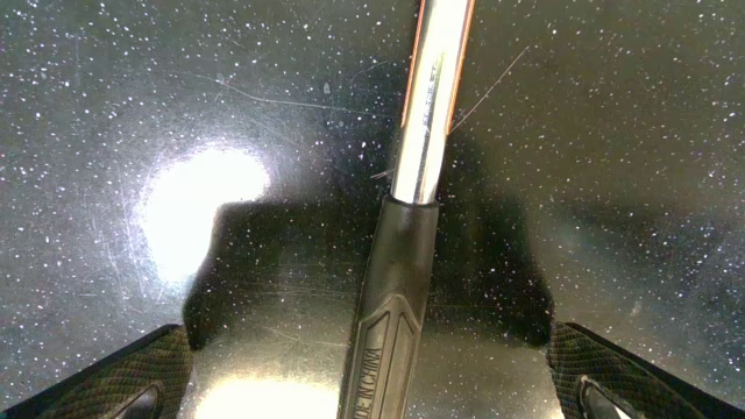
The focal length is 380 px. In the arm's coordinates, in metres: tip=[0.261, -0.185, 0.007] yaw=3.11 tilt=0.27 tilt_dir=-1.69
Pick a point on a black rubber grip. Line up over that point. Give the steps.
Black rubber grip: at (402, 268)
Where the gripper would land: (371, 330)
Offset right in the image ≈ 0.006 m
Offset up in the image ≈ 0.022 m
Image right, in the arm's axes = (cos(yaw), sin(yaw)) = (cos(3.11), sin(3.11)) = (-1.000, 0.032)
Image up, in the arm's axes = (-sin(yaw), cos(yaw)) = (-0.032, -1.000)
Move = offset right × image right + offset up × image up = 0.006 × (-1.000, 0.032) + 0.022 × (-0.032, -1.000) = (-0.007, -0.022) m
New position = tip + move = (0.261, -0.185) + (-0.007, -0.022) = (0.254, -0.207) m
Distance to move = √((-0.007)² + (-0.022)²) = 0.023 m
Lined up already (within 0.02 m)? 0.023 ≥ 0.02, so no
